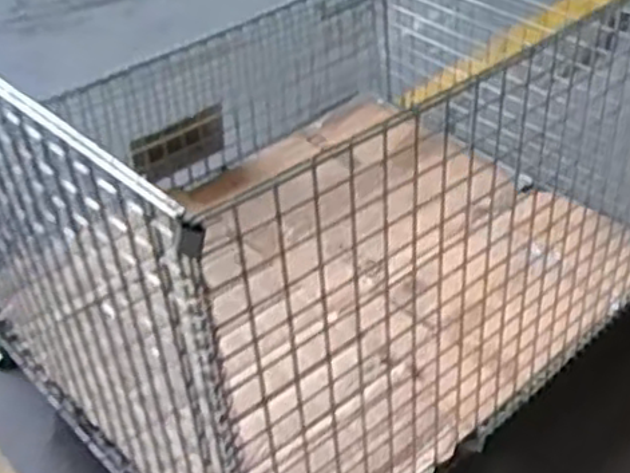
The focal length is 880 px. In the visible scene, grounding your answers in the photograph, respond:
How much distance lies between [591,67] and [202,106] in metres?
1.141

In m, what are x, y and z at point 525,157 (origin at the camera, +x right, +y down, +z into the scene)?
(0.293, -0.110, 1.209)

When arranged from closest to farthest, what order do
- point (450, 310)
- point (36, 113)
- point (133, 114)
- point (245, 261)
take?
point (245, 261) → point (36, 113) → point (450, 310) → point (133, 114)

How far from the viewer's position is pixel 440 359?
4.309ft

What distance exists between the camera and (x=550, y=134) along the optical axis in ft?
4.046

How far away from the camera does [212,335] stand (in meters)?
0.956

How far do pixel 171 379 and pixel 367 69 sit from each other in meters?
1.500

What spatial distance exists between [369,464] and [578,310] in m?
0.533

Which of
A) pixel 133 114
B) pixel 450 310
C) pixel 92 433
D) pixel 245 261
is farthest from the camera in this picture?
pixel 133 114

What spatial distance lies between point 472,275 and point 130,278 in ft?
1.624

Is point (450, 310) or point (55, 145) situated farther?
point (450, 310)

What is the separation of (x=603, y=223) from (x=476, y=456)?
1.575 ft

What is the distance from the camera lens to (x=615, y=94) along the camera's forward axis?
1.318m

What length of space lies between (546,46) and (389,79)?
1.318m

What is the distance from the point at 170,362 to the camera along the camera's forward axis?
1.090 m

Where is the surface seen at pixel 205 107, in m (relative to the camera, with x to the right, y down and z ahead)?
(-0.261, -0.311, 2.157)

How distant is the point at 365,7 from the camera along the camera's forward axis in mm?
2321

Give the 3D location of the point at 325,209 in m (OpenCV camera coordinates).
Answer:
(0.013, -0.030, 0.975)

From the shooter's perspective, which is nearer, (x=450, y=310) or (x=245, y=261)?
(x=245, y=261)

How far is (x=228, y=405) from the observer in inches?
40.29

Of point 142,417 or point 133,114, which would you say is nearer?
point 142,417

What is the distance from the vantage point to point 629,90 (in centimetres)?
133.6

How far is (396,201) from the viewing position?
41.42 inches
